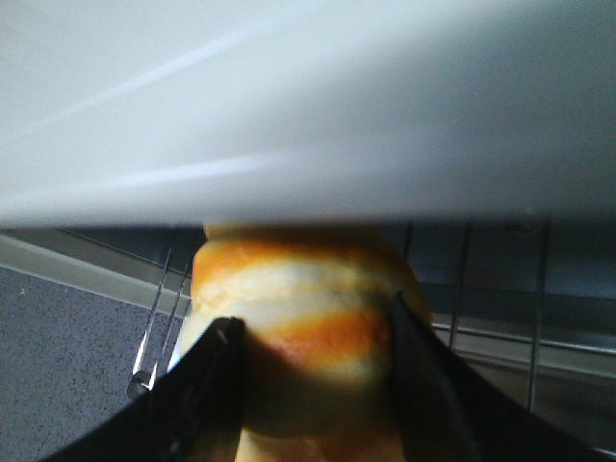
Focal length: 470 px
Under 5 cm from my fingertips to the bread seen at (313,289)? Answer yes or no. yes
